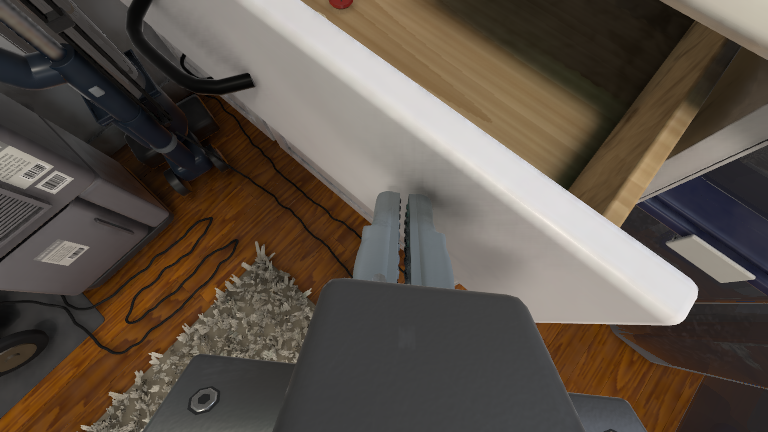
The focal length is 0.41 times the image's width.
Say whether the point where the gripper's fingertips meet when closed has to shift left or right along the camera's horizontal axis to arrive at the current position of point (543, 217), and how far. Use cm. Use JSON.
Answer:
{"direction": "right", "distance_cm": 4.6}

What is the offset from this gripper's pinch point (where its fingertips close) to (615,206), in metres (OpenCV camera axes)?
(0.100, 0.000, -0.012)

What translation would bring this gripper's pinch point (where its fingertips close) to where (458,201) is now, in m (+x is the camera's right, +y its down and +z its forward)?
(0.023, -0.002, -0.022)

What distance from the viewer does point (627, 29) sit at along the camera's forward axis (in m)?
0.31

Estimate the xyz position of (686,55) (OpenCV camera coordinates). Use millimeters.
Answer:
(221, -117, 241)

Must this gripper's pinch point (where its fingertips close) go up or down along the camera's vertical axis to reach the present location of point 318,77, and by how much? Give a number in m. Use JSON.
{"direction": "up", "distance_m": 0.058}

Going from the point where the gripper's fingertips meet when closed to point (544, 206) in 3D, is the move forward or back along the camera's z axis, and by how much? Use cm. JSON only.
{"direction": "back", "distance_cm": 5.2}

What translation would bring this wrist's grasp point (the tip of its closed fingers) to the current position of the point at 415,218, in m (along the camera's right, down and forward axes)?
(0.004, 0.005, -0.028)

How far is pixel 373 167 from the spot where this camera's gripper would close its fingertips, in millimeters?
36

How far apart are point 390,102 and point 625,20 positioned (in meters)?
0.33

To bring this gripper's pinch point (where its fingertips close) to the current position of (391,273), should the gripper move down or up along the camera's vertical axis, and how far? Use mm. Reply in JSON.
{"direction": "down", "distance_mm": 23}

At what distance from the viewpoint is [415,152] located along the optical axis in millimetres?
139

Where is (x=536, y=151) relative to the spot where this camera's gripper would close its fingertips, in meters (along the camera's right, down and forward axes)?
(0.116, -0.049, 0.103)

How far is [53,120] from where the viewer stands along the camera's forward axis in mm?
887

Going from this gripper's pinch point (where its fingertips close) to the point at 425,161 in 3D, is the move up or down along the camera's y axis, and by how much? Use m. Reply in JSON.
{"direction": "up", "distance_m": 0.019}

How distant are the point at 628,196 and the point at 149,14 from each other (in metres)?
0.39

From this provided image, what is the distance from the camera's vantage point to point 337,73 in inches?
5.31

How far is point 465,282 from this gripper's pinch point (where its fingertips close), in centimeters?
10.4

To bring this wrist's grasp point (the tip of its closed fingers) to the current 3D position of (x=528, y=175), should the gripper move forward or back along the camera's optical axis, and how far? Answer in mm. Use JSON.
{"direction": "back", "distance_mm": 49}

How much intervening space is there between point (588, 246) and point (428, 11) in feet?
0.95
